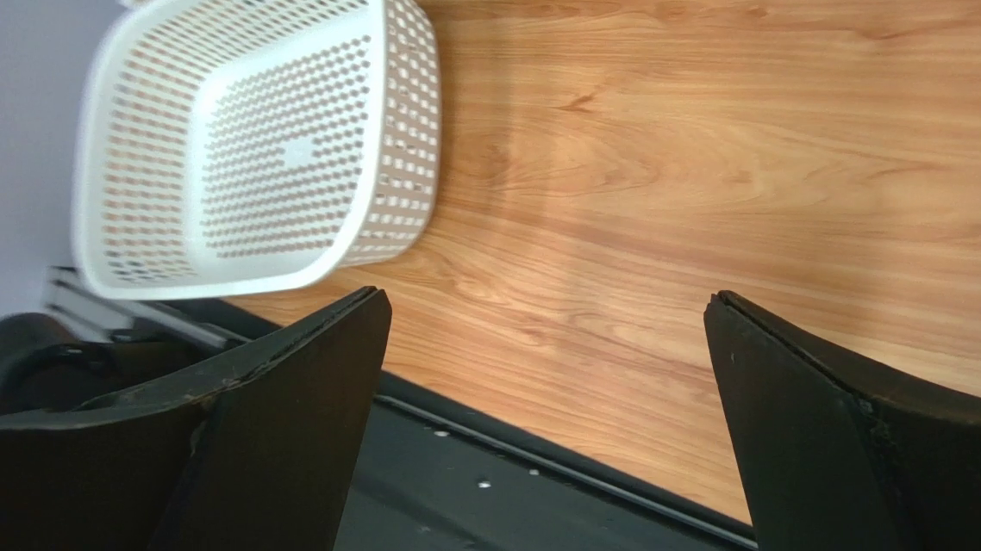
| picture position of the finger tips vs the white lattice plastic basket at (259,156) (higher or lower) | lower |
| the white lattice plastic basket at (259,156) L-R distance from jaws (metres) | left 0.254 |
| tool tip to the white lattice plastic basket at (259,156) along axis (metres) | 0.287 |
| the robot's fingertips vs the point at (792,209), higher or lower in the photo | lower |
